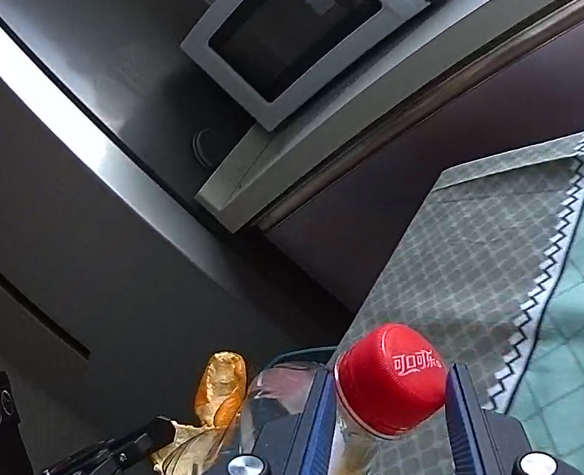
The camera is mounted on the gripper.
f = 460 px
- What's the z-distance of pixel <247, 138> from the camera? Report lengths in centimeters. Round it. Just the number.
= 84
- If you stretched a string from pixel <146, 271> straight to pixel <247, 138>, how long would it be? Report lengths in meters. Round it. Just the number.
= 0.31
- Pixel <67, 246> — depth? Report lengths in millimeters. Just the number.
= 718
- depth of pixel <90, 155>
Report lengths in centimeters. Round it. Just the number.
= 62
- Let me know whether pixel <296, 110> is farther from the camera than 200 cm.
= nope
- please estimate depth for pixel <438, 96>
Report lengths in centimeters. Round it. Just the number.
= 49
